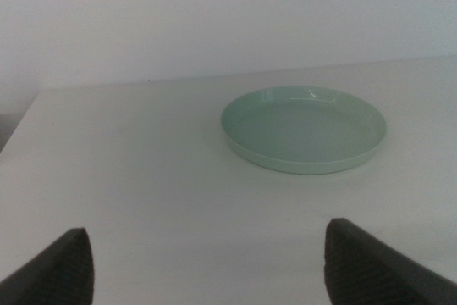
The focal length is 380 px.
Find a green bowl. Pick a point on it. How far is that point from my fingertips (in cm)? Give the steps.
Where the fingertips would meet: at (215, 246), depth ~ 11.9 cm
Green bowl: at (302, 130), depth ~ 46.5 cm
Forward = object depth - fingertip depth = 46.5 - 11.9 = 34.6 cm
Right of the fingertips ~ 11.6 cm
Down from the fingertips ~ -5.8 cm
Total distance = sqrt(forward**2 + right**2 + down**2) = sqrt(34.6**2 + 11.6**2 + (-5.8)**2) = 37.0 cm
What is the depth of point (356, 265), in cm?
9.7
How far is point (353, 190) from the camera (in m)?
0.366
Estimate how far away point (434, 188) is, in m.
0.359
